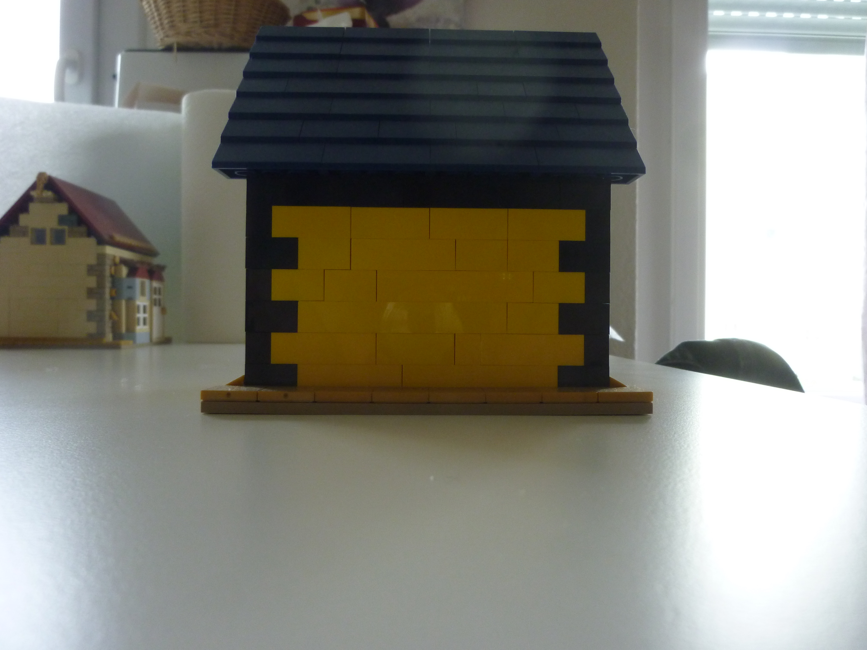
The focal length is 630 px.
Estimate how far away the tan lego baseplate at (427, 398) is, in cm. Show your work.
Edges: (200, 395), (654, 398)
Real span ≈ 17.5 cm
Span in the image = √((654 - 200)² + (398 - 395)²) = 454 px
Depth = focal length · real span / span in the image = 630 · 17.5 / 454 = 24.3 cm
